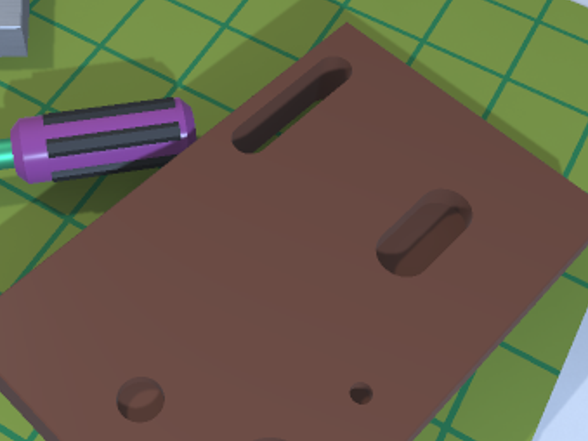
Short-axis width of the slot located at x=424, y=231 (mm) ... 15
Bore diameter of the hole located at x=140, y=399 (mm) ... 12
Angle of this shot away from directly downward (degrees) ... 32
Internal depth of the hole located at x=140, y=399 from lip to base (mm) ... 4
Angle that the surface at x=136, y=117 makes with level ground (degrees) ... 9
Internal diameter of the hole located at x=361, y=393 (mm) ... 6
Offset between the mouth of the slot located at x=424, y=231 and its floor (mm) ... 7
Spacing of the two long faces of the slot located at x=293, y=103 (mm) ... 11
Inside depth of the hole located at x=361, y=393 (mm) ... 4
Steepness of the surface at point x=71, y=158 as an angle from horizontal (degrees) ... 69
